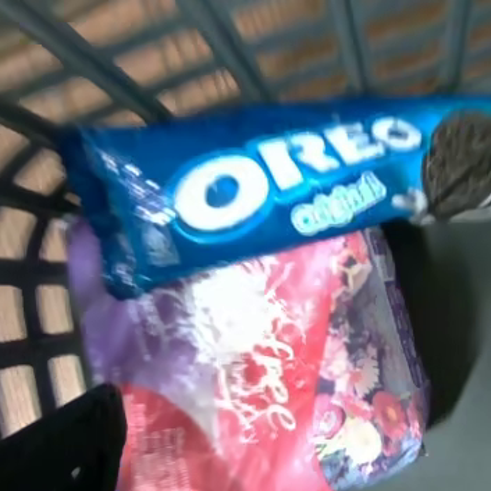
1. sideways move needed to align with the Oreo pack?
right: 0.4 cm
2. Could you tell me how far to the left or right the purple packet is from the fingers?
left: 1.5 cm
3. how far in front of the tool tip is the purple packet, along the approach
approximately 5.6 cm
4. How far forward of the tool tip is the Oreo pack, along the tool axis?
approximately 7.3 cm
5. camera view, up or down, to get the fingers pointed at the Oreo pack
up
